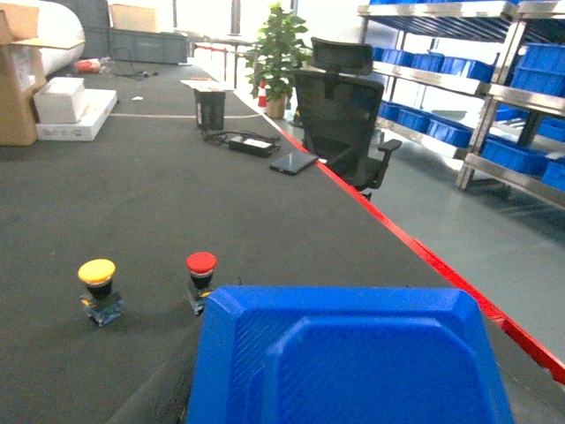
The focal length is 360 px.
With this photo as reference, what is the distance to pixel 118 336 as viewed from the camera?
0.436m

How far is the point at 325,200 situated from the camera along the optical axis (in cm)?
85.8

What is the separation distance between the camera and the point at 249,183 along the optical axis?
902 millimetres

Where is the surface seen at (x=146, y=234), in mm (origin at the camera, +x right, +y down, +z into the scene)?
(-261, 26, 646)

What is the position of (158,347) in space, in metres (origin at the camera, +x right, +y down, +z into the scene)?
(-0.158, 0.153, 0.428)

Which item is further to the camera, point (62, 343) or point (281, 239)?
point (281, 239)

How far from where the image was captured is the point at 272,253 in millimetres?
635

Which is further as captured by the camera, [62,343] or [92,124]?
[92,124]

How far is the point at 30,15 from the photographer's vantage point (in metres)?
1.080

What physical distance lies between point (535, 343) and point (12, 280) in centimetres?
74.8

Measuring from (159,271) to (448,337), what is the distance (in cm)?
54.2

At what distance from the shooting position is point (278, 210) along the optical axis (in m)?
0.788

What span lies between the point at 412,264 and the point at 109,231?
552mm

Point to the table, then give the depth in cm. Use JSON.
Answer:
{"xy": [265, 212], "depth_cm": 77.2}

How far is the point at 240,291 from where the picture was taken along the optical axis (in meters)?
0.083

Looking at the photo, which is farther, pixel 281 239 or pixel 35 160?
pixel 35 160

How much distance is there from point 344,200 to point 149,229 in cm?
45.1

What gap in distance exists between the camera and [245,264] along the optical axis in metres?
0.595
